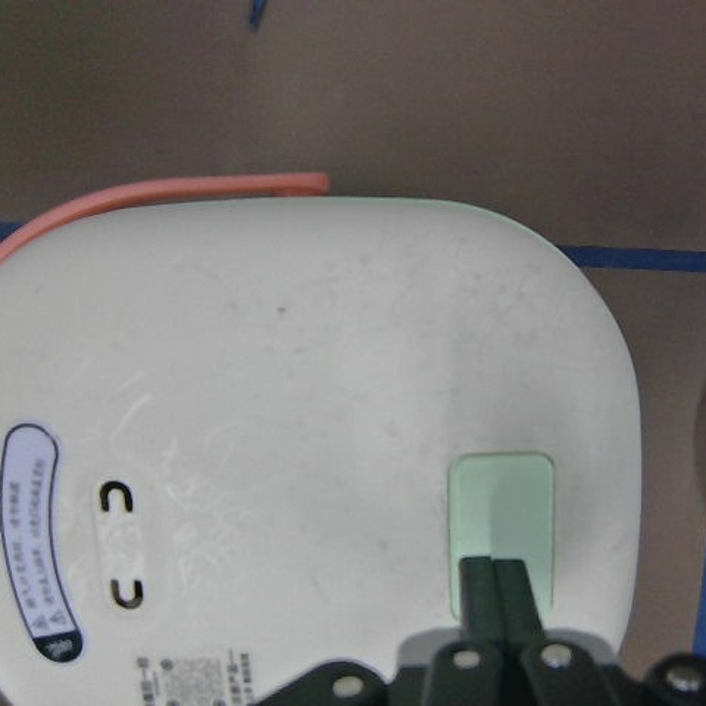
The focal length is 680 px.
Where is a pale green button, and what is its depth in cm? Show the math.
Pixel: (499, 491)
Opposite edges: (449, 535), (552, 535)
Size in the image = 552 - 449 = 103 px
Actual size ≈ 2.6 cm
Depth = focal length × actual size / size in the image = 680 × 2.6 / 103 = 17.2 cm
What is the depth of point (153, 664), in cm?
17.5
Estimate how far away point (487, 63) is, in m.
0.322
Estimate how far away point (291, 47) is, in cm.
32.2
